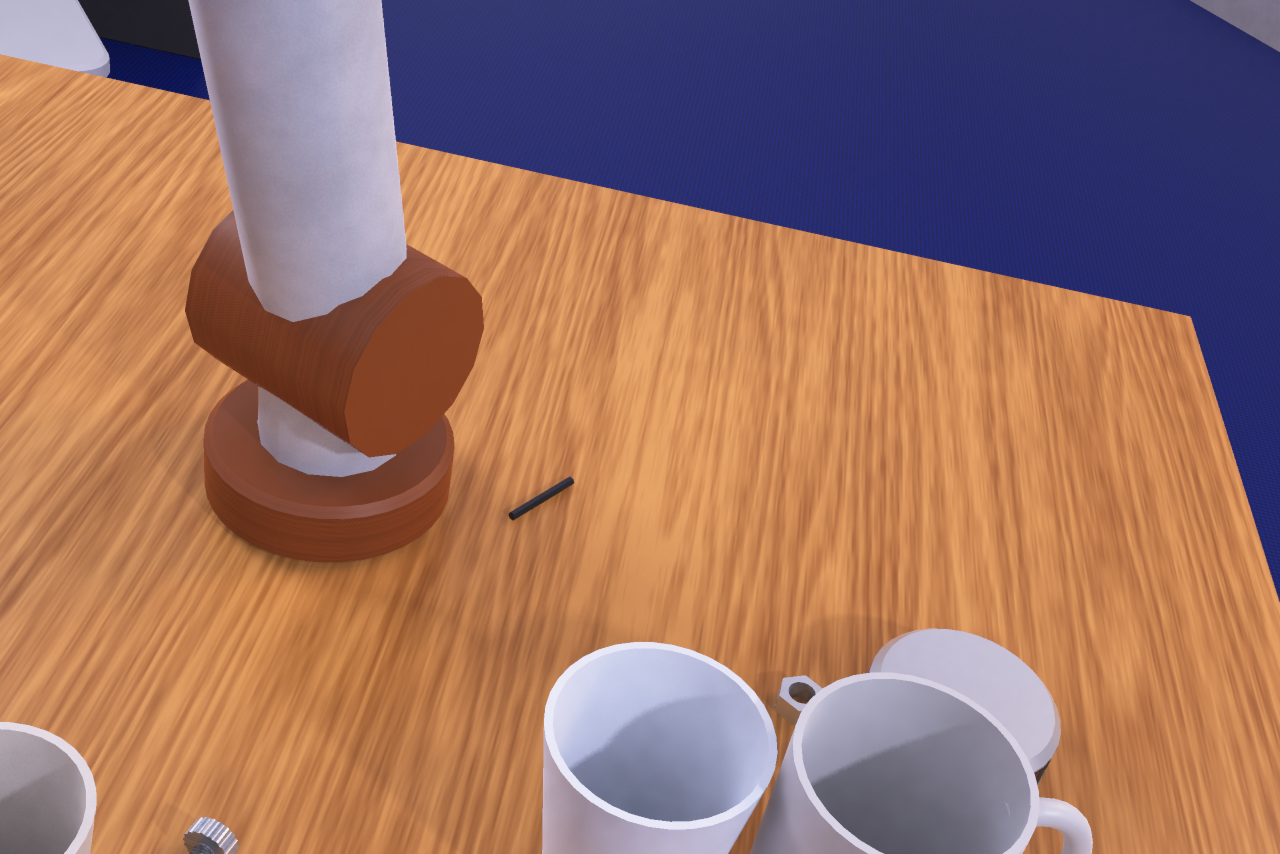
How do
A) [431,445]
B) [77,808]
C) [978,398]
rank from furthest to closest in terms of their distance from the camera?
[978,398]
[431,445]
[77,808]

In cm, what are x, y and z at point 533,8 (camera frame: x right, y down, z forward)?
(-24.6, -96.6, 334.6)

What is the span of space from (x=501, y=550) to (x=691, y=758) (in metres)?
0.187

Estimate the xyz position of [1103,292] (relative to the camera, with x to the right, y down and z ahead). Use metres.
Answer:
(0.880, -0.255, 2.753)

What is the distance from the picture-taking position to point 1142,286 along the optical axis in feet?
9.179

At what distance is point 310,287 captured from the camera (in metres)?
0.593

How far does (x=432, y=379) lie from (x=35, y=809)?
246mm

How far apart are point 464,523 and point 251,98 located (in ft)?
0.831

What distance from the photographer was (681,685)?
1.747 ft

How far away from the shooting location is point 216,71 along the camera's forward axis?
525 mm

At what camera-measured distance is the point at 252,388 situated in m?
0.706

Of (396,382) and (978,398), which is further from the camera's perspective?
(978,398)

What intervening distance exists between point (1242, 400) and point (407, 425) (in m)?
2.211

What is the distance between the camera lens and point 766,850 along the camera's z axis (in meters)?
0.503

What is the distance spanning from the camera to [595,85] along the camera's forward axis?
3083 mm

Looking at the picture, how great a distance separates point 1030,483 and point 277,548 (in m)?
0.413

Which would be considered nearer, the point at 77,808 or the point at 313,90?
the point at 77,808

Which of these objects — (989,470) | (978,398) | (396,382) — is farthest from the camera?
(978,398)

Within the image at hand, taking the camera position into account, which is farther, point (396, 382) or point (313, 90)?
point (396, 382)

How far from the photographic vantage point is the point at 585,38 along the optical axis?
3.264 metres

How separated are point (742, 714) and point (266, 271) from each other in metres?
0.263

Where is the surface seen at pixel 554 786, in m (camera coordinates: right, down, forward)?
(-0.029, 0.121, 0.486)

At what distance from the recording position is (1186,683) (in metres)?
0.706
